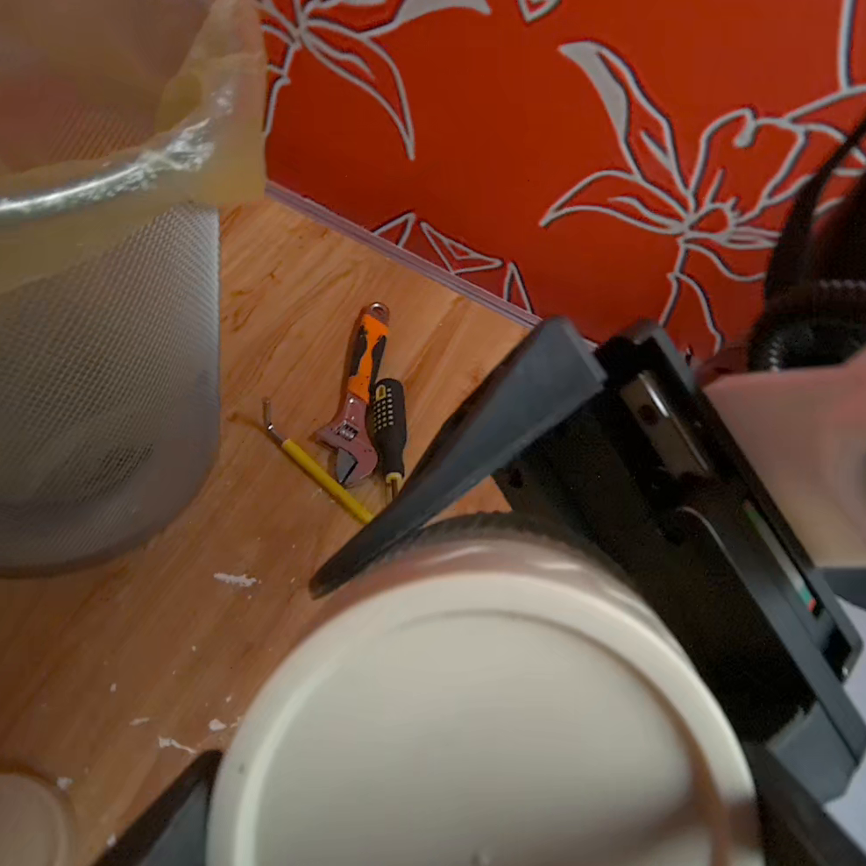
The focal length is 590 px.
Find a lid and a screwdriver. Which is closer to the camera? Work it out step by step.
Lid: at (483, 798), depth ~ 8.2 cm
Screwdriver: at (384, 419), depth ~ 51.3 cm
Comparison: 8.2 < 51.3
Closer: lid
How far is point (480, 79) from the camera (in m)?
0.598
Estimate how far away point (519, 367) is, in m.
0.121
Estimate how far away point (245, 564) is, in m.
0.432
